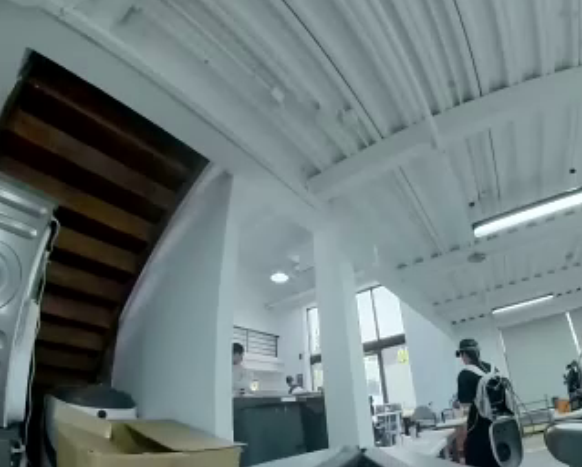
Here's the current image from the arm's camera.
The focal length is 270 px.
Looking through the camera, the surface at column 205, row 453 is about 0.72 meters away.
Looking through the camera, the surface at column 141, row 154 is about 1.75 meters away.
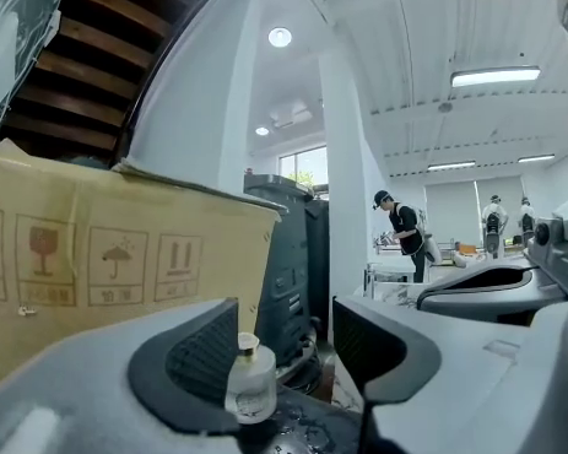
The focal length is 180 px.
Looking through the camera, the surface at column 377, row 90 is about 1.91 meters away.
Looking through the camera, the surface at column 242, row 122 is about 0.54 meters away.
